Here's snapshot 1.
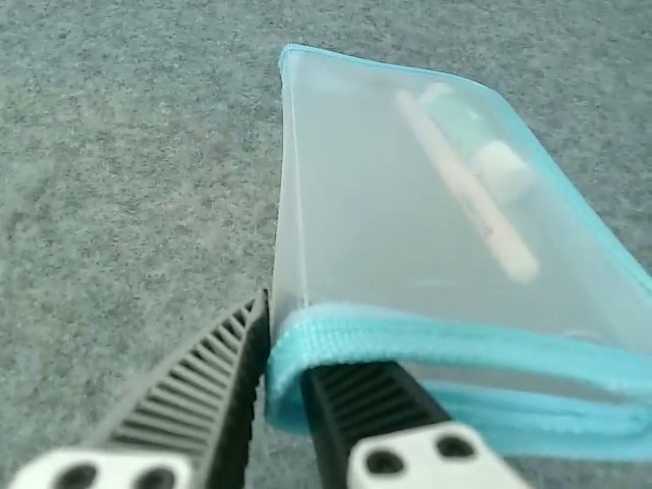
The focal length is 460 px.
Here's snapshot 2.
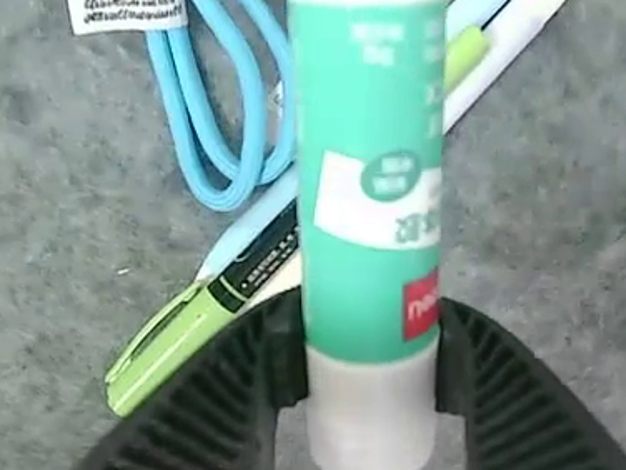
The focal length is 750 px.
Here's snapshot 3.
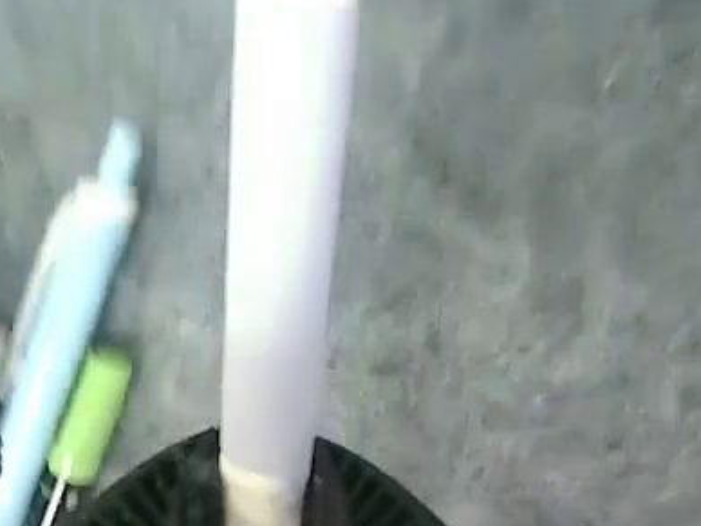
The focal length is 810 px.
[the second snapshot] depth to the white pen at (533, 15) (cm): 19.9
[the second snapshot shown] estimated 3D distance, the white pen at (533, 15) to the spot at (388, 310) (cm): 12.2
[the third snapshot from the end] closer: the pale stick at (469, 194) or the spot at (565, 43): pale stick at (469, 194)
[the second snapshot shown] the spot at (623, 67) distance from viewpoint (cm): 21.0
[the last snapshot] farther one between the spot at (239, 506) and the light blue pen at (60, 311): light blue pen at (60, 311)
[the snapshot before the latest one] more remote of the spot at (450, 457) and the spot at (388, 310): spot at (450, 457)
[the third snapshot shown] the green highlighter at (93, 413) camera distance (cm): 15.2
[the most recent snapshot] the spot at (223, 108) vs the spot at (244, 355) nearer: spot at (244, 355)
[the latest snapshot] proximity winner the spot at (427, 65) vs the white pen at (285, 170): white pen at (285, 170)
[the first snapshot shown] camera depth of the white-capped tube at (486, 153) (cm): 23.0
